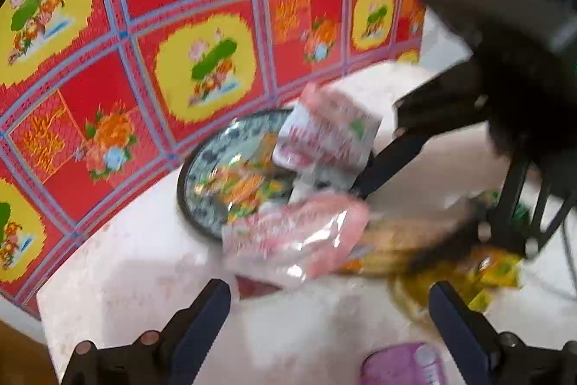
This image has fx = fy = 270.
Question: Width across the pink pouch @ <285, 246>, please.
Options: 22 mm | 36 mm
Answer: 36 mm

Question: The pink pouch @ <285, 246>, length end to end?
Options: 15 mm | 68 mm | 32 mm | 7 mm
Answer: 68 mm

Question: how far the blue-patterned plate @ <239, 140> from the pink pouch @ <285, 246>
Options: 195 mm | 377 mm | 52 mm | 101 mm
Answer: 195 mm

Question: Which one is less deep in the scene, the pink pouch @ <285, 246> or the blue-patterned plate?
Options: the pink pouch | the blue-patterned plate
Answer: the pink pouch

